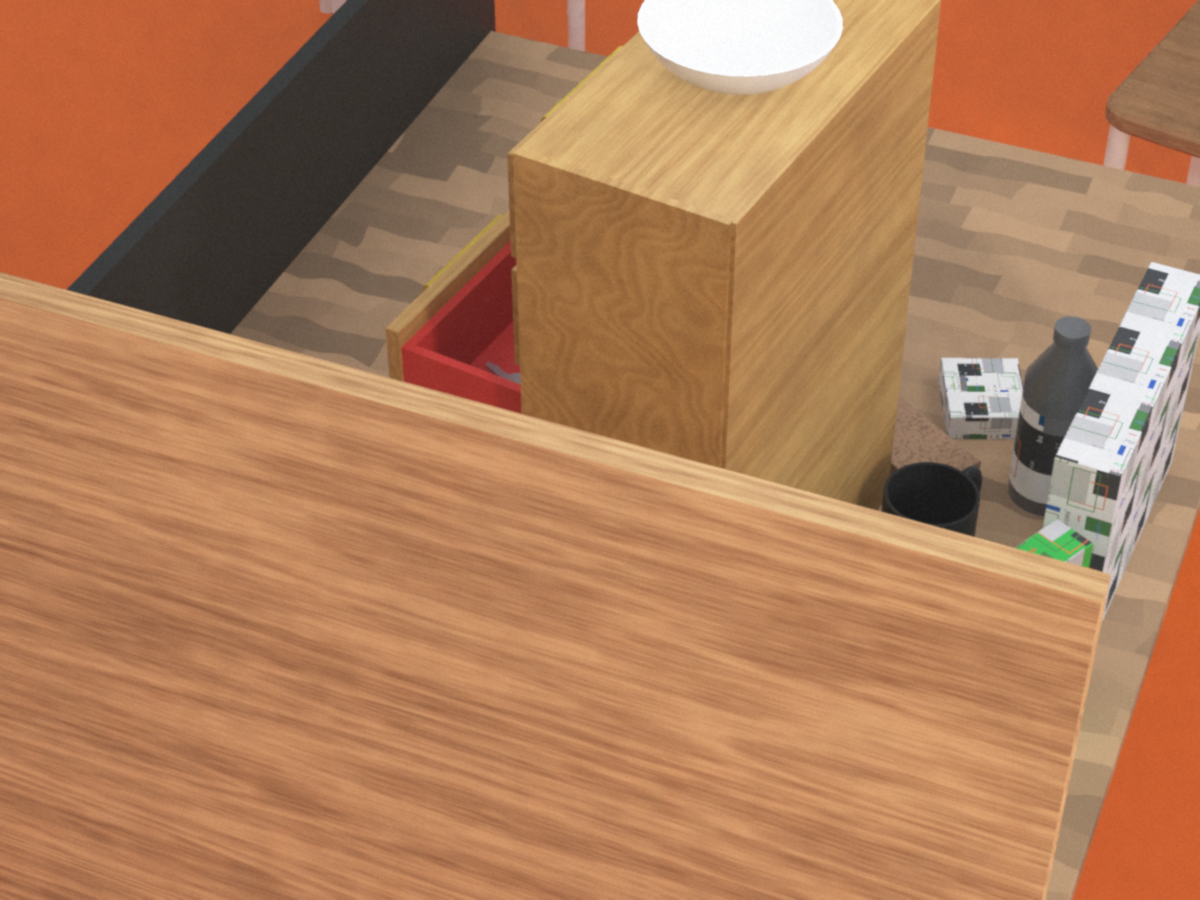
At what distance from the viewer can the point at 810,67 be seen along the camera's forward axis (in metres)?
1.57

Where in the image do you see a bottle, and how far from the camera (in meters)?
(1049, 411), 1.937 meters

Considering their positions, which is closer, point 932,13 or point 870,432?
point 932,13

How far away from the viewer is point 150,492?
1334 mm

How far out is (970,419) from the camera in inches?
81.60

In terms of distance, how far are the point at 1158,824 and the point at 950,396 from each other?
0.85 m

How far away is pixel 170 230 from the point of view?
204.8cm

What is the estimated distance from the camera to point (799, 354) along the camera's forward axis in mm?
1689

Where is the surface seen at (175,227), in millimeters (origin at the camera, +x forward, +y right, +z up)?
(2055, -380, 199)

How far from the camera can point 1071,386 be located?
75.73 inches

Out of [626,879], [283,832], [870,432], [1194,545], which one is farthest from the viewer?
[1194,545]

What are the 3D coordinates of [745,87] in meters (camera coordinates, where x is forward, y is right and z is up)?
(1.565, 0.099, 0.247)

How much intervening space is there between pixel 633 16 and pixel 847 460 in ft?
7.60

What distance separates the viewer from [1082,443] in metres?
1.77

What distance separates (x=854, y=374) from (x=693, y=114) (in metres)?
0.33

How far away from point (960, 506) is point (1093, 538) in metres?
0.18

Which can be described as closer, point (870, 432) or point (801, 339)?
point (801, 339)

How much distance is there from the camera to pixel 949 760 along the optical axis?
1208 millimetres
